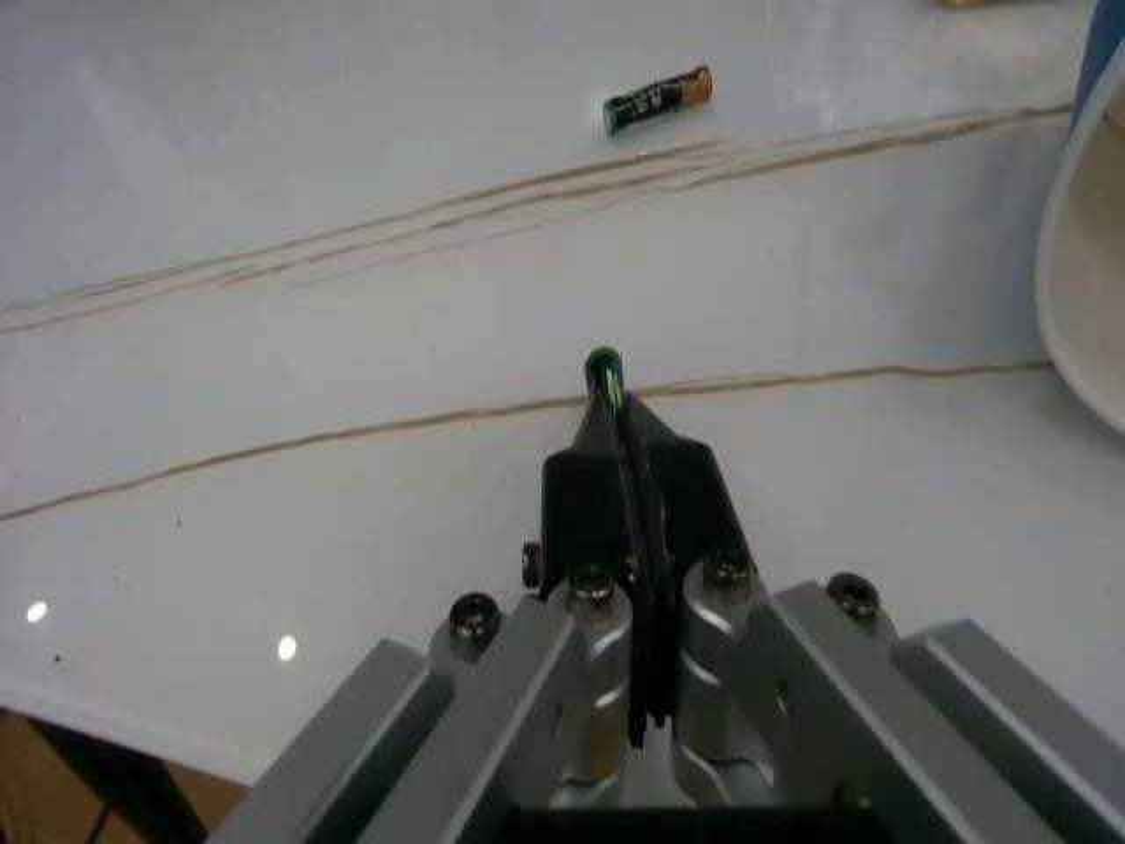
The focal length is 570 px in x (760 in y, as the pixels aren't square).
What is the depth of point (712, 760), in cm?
9.4
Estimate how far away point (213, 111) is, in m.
0.279
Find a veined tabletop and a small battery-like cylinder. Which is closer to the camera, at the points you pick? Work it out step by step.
Veined tabletop: at (264, 458), depth: about 15.9 cm
Small battery-like cylinder: at (656, 99), depth: about 21.7 cm
Depths: 15.9 < 21.7
Closer: veined tabletop
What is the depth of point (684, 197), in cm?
19.7
